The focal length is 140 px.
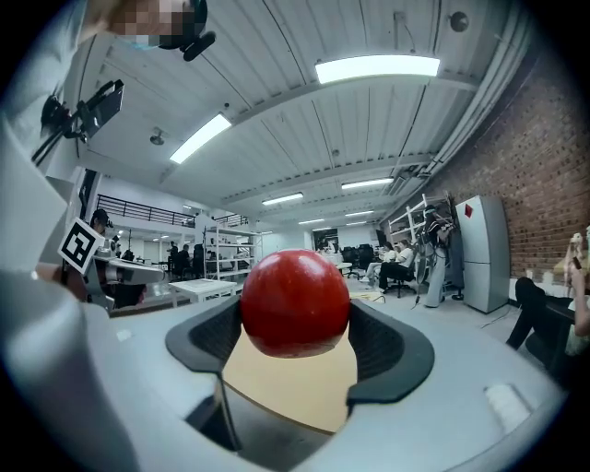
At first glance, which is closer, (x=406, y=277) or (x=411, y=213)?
(x=406, y=277)

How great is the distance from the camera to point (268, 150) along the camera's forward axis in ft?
7.248

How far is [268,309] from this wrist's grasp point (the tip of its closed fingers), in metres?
0.027

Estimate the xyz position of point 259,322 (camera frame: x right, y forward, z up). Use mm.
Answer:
(-25, 84, -63)

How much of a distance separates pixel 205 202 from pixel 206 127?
9.480 feet

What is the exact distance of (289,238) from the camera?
212.20 inches

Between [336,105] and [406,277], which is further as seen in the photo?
[406,277]

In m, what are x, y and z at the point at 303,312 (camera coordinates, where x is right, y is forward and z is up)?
(0.005, 0.079, -0.050)

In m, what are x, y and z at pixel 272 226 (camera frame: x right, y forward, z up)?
(-0.941, 5.484, 0.199)

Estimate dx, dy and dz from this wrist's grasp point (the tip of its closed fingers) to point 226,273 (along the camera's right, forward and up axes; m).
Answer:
(-1.804, 3.214, -1.040)

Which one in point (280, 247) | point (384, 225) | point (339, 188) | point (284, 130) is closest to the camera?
point (284, 130)

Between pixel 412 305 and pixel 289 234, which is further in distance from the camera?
pixel 289 234

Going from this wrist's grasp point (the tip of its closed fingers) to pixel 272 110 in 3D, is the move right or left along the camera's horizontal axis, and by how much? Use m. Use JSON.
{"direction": "left", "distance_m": 0.255}

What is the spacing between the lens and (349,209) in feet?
15.664

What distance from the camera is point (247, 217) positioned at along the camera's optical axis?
481.0cm

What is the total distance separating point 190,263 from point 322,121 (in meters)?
4.851

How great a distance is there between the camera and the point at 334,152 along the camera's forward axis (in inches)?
92.54

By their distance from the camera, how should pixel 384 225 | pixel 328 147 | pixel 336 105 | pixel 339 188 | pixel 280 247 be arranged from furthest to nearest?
pixel 280 247 > pixel 384 225 > pixel 339 188 > pixel 328 147 > pixel 336 105

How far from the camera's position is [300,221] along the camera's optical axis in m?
5.227

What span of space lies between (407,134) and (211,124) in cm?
292.1

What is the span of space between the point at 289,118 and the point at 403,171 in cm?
297.6

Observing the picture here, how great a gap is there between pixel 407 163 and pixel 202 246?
5.402 metres

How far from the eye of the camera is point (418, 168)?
8.228 ft

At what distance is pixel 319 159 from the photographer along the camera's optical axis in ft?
8.327

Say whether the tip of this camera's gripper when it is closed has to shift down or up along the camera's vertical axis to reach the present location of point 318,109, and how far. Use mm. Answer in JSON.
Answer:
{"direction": "up", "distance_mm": 1640}

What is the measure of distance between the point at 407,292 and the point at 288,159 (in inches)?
145.87

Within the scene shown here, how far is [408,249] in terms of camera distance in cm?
241.0
